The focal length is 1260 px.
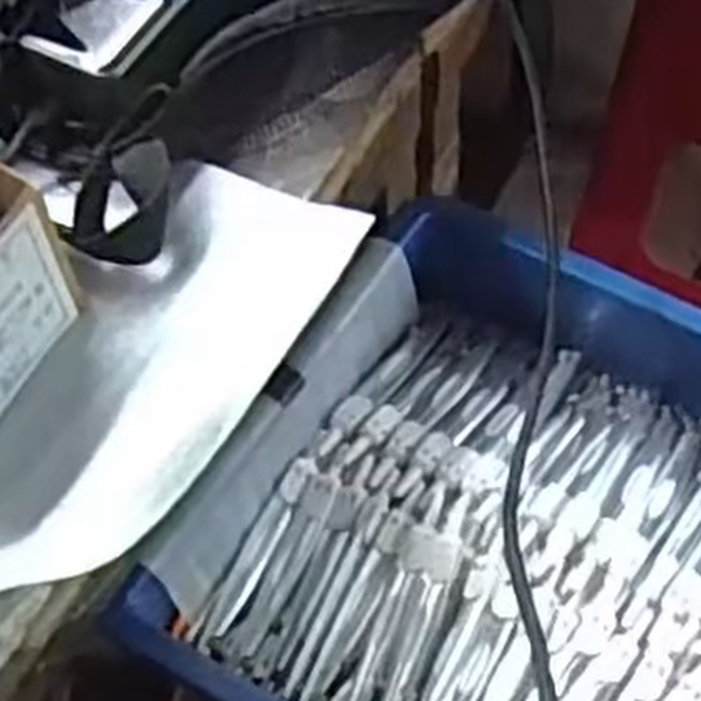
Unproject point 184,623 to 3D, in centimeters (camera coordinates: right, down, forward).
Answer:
(-7.8, 13.0, 59.5)

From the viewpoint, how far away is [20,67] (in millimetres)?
582

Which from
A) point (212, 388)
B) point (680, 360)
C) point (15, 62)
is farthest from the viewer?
point (680, 360)

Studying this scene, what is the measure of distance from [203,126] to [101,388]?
0.499 feet

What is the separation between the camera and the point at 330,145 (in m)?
0.588

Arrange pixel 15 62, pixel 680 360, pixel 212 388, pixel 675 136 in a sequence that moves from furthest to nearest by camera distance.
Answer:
pixel 675 136
pixel 680 360
pixel 15 62
pixel 212 388

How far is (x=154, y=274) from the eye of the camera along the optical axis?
548mm

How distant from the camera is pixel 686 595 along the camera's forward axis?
592 mm

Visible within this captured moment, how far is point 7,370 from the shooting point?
1.672 ft

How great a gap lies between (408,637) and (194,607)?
103 millimetres

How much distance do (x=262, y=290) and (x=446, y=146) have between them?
221 mm

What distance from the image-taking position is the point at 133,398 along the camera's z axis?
50.8 centimetres

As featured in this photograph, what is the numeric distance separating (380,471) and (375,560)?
48 mm

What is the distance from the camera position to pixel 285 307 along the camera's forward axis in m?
0.525

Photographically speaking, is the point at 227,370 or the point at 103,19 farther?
the point at 103,19

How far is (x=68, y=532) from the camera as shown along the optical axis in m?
0.477

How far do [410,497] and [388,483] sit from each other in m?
0.014

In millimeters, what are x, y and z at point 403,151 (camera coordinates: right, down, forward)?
(28, -101, 654)

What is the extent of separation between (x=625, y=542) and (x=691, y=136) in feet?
2.780

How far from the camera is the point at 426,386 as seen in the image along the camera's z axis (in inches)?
26.20

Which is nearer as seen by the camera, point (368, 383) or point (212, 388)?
point (212, 388)

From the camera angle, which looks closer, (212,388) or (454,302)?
(212,388)

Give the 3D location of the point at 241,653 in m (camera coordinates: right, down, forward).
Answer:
(-0.052, 0.146, 0.601)
